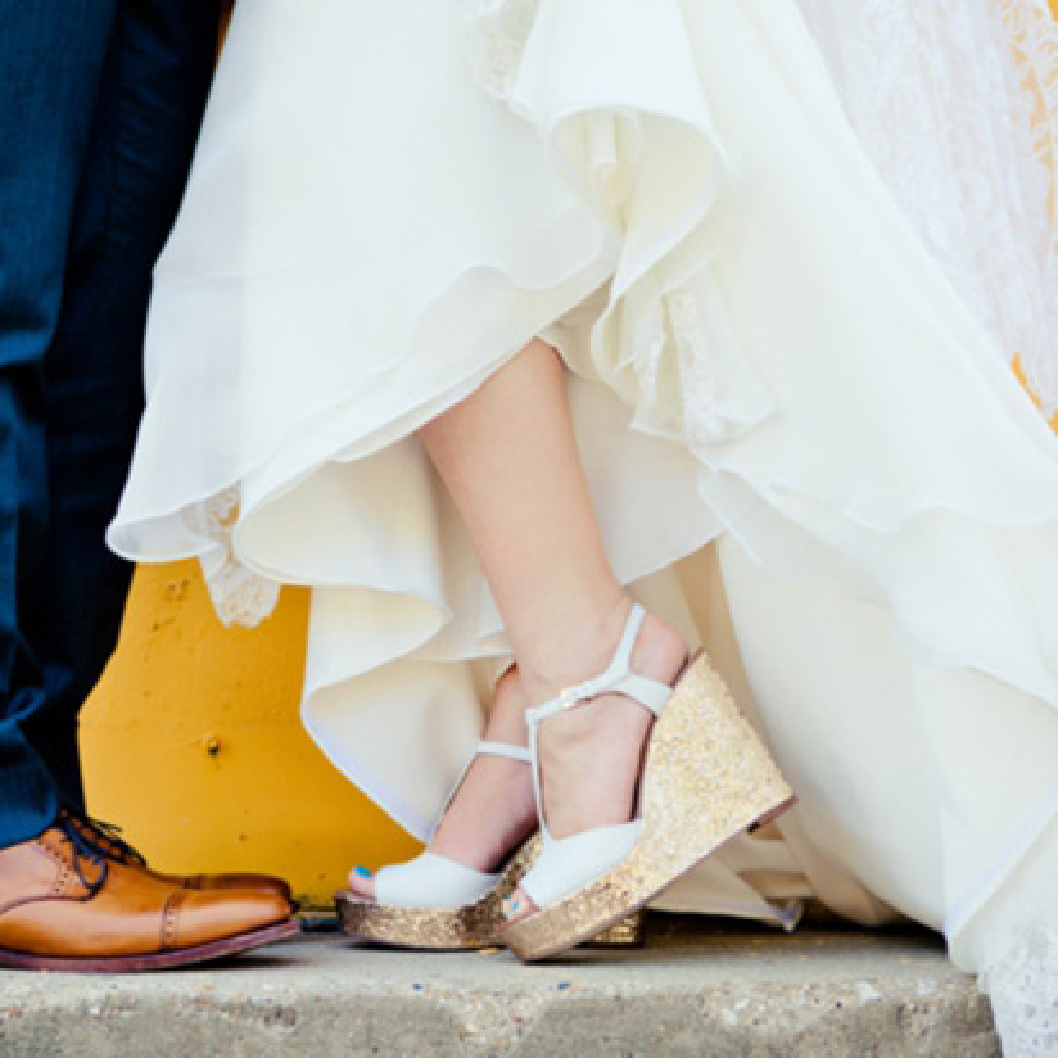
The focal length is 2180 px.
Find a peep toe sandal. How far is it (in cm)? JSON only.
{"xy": [671, 805], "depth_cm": 141.3}
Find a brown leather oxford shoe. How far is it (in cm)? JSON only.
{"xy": [52, 915], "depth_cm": 141.6}
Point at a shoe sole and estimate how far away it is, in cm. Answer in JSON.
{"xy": [14, 959], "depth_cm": 141.6}
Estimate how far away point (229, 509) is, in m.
1.513
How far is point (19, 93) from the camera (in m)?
1.479
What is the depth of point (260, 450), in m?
1.458
